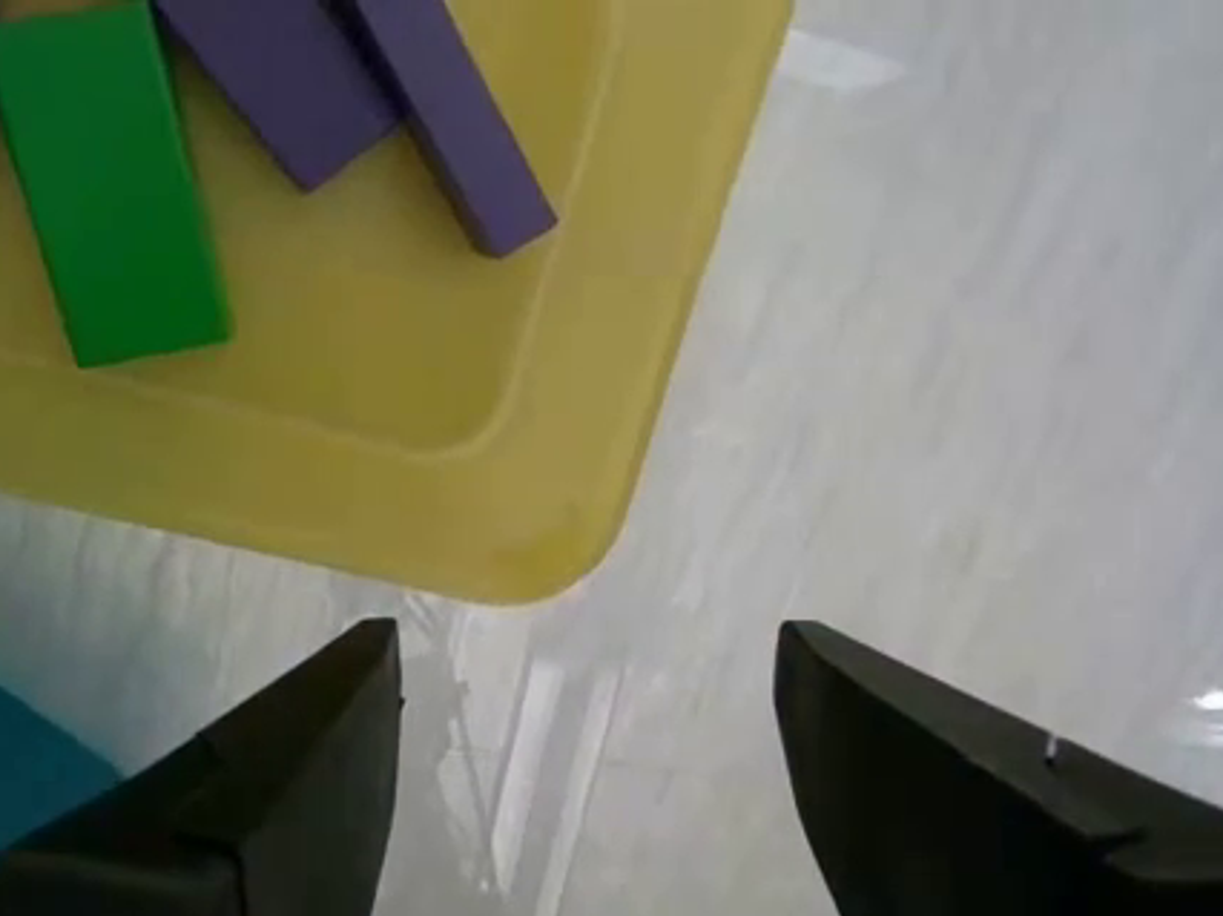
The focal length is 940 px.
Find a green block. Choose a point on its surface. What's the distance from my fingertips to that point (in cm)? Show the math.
Where the fingertips would meet: at (586, 681), depth ≈ 10.9 cm
Green block: at (78, 76), depth ≈ 16.1 cm
Forward = object depth - fingertip depth = 16.1 - 10.9 = 5.2 cm
Right of the fingertips ≈ -8.2 cm
Down from the fingertips ≈ -9.5 cm
Straight-line distance = √(forward² + right² + down²) = √(5.2² + (-8.2)² + (-9.5)²) = 13.6 cm
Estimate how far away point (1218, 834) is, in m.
0.060
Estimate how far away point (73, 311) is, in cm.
17.3
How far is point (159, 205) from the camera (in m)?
0.168
